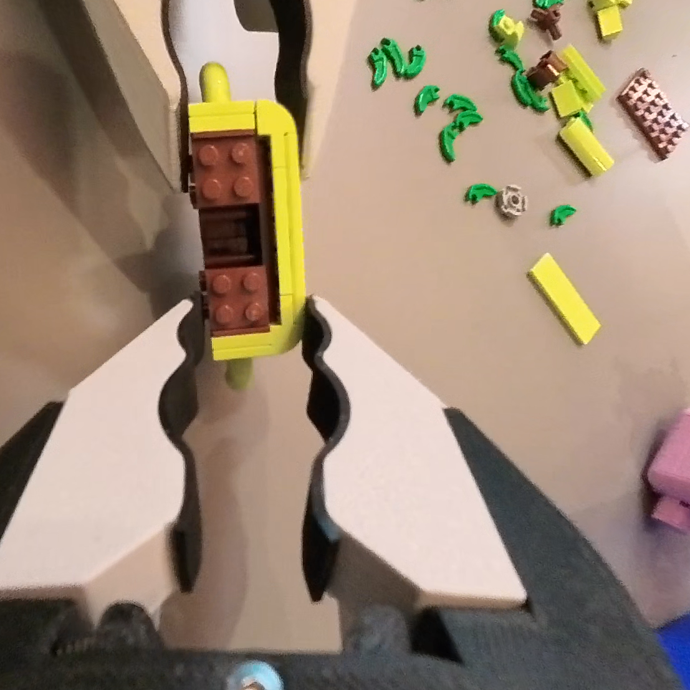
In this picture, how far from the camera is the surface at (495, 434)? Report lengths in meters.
Depth: 0.246 m.

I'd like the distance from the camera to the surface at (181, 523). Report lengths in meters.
It's about 0.068 m away.

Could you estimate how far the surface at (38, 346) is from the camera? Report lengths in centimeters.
Depth: 15.2 cm.

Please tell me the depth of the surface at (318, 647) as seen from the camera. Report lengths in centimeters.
Roughly 18.8 cm.

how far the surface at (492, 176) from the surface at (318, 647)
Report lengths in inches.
Just about 9.0 in.

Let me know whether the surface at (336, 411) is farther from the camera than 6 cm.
yep

